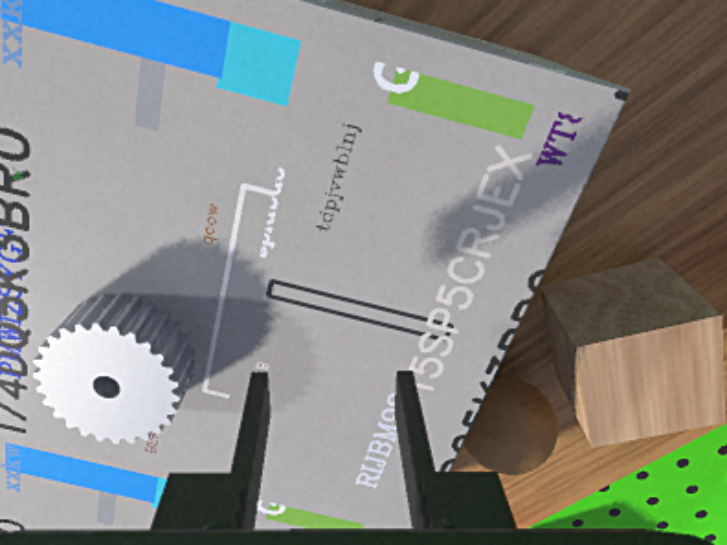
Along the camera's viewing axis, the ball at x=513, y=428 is 9.6 inches out.
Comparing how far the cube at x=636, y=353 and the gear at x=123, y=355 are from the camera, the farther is the cube.
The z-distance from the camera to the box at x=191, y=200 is 6.2 inches.
